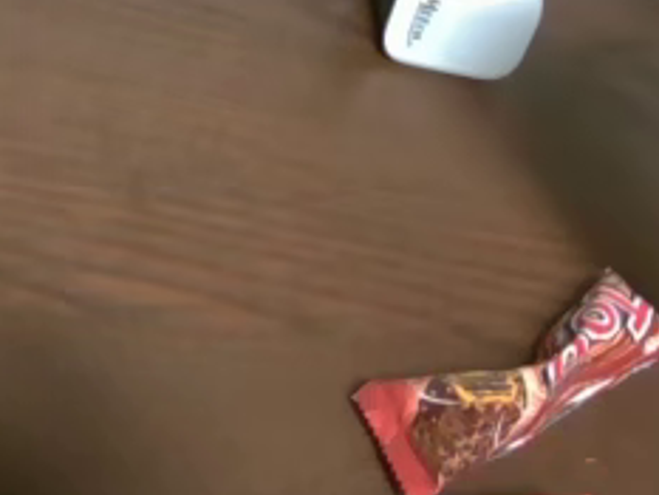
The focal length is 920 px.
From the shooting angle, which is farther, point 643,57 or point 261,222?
point 643,57

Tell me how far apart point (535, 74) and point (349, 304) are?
25.4 centimetres

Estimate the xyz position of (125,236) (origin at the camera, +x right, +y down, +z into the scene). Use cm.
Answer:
(-9.0, -0.5, 40.0)

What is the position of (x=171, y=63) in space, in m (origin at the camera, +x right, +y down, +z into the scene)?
(-0.086, -0.099, 0.484)

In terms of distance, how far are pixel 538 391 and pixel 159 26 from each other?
279 millimetres

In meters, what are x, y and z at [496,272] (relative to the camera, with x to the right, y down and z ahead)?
(0.080, 0.011, 0.463)

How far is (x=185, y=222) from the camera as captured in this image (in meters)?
0.42

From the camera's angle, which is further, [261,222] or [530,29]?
[530,29]

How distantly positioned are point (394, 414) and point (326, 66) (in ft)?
0.76

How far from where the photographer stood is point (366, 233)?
17.78 inches

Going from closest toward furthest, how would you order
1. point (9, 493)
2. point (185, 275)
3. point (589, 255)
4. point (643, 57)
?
point (9, 493)
point (185, 275)
point (589, 255)
point (643, 57)

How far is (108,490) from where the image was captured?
1.071 feet

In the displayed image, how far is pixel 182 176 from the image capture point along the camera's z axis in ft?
1.42

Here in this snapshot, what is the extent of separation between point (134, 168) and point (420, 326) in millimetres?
150

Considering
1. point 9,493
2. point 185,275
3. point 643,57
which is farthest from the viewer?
point 643,57

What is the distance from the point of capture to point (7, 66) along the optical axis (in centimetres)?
44.1

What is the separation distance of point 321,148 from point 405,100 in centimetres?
7.8

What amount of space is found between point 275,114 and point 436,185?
9.3 cm

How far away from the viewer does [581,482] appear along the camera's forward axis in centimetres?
40.0

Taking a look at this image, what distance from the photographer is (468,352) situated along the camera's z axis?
424mm

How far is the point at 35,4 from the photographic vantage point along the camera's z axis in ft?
1.57

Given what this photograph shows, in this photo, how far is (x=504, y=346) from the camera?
43.4cm
